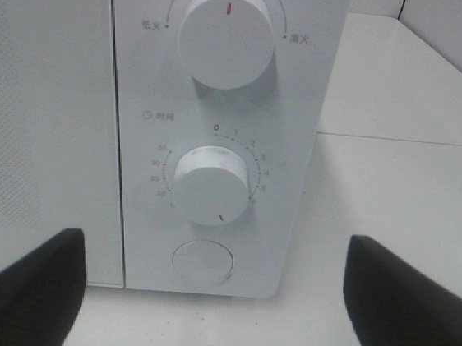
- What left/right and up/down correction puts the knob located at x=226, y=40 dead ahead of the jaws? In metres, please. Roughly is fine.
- Move 0.00 meters to the right and 0.06 meters up to align with the knob located at x=226, y=40.
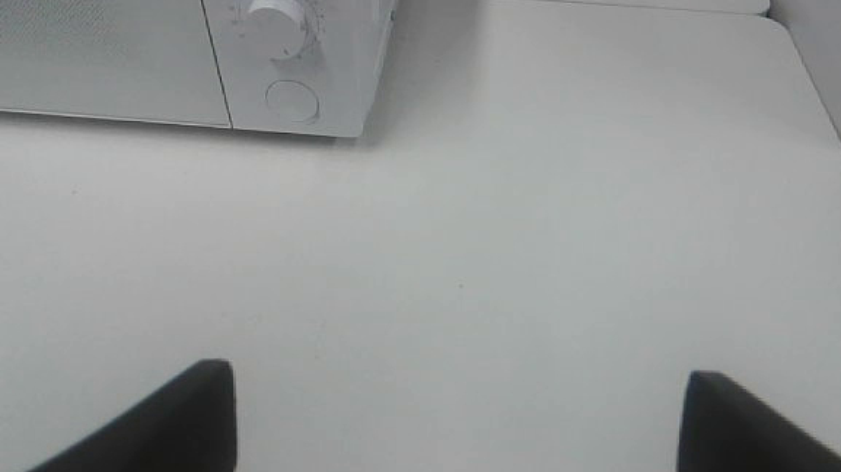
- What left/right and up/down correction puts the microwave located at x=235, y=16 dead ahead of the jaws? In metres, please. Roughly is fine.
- Move 0.14 meters to the left and 0.03 meters up to align with the microwave.
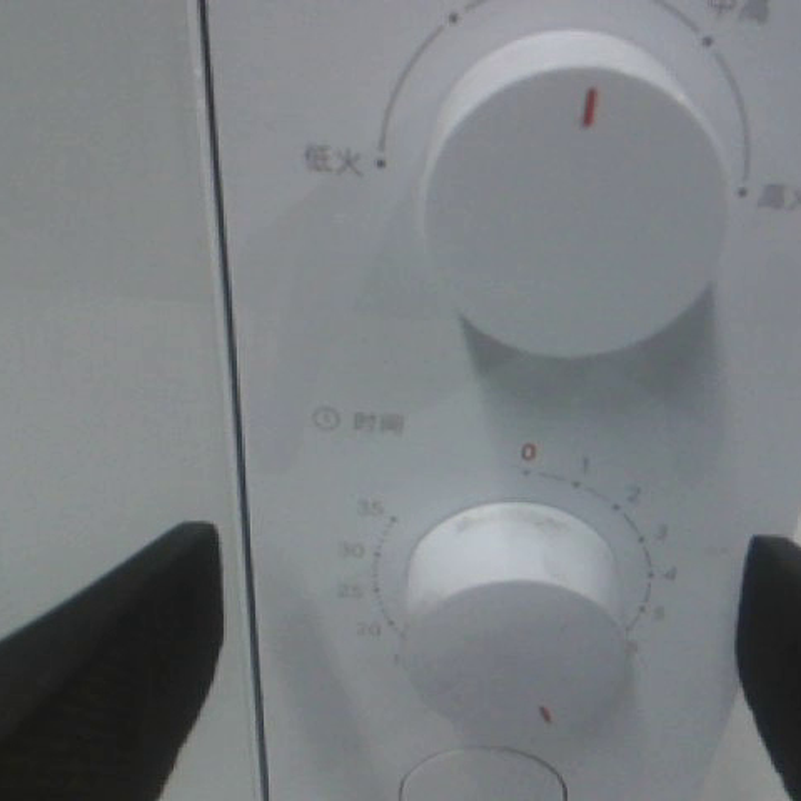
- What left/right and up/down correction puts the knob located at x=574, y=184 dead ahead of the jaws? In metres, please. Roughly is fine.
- Move 0.01 meters to the right and 0.06 meters up to align with the knob located at x=574, y=184.
